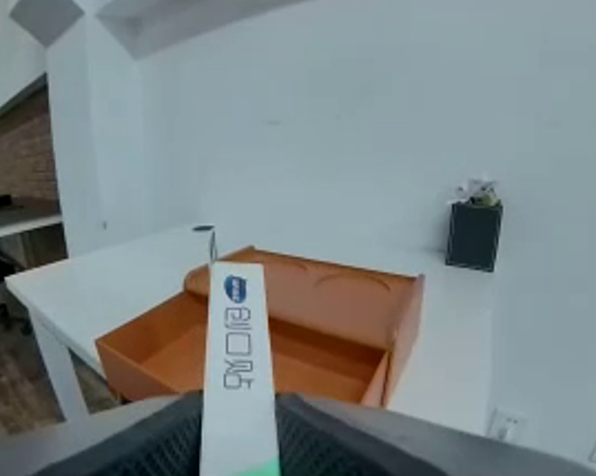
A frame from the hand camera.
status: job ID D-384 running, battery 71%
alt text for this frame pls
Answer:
A gripper holds a narrow white box in front of an open orange-brown container on a white table.
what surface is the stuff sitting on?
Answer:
a white table
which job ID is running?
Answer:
D-384
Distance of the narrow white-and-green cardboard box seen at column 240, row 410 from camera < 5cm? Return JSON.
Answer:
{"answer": false}
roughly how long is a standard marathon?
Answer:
about 42.2 km
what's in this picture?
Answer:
A wrist-camera view of a slim white carton held in a gripper, with an open orange-brown box and a dark planter-like object against a white wall.
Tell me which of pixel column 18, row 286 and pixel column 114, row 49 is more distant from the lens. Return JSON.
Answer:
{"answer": "pixel column 114, row 49"}
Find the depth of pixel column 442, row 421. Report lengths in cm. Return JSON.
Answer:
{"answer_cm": 31.4}
